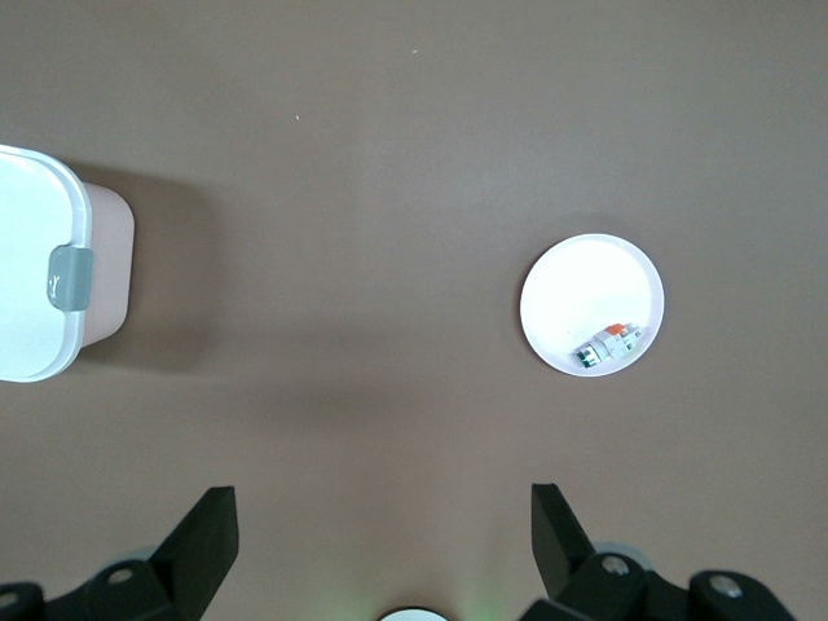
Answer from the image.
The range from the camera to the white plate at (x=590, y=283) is 25 in.
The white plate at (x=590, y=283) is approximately 7 in in width.
